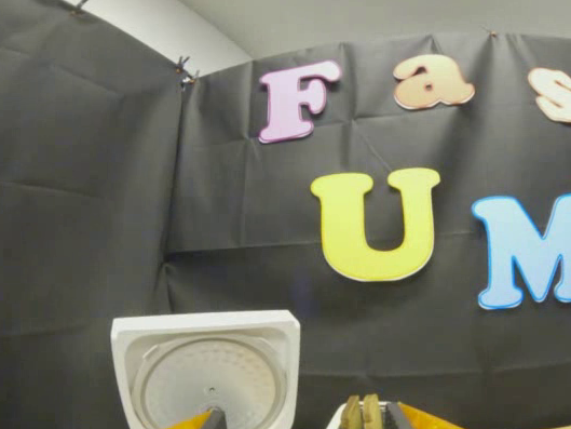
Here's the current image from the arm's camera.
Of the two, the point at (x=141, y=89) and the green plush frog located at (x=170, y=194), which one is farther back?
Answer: I don't see a green plush frog.
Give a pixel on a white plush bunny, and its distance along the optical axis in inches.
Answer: This image doesn't seem to have a white plush bunny in it.
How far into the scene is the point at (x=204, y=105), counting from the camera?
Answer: 52.9 inches
